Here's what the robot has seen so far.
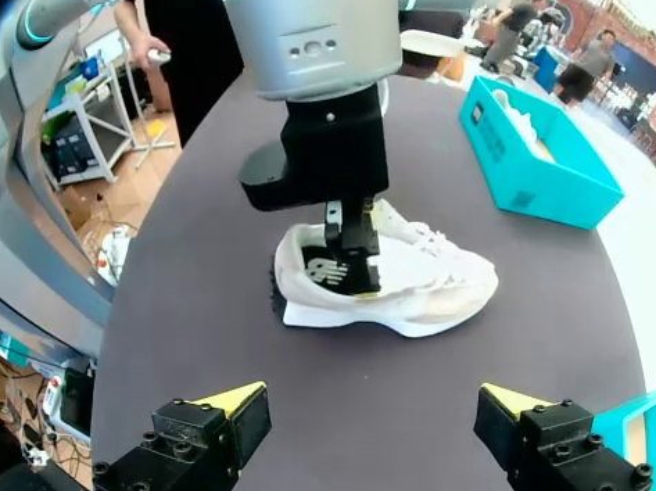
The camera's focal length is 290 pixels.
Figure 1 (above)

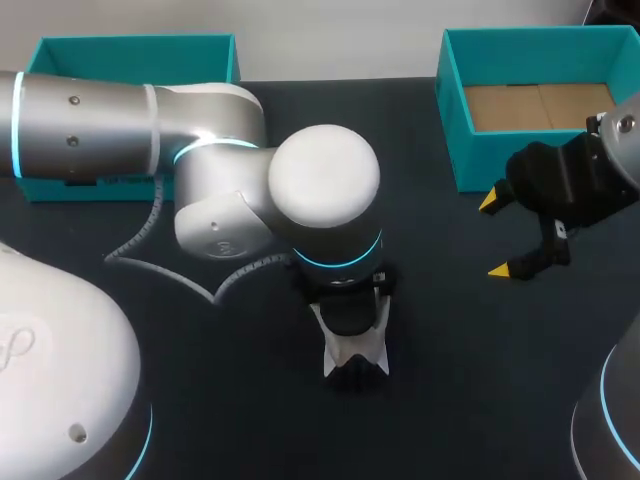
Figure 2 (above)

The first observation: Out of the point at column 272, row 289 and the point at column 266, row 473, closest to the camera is the point at column 266, row 473.
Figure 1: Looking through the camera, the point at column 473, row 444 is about 259 millimeters away.
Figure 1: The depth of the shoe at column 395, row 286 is 290 millimeters.
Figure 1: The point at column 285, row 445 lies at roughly 266 millimeters from the camera.
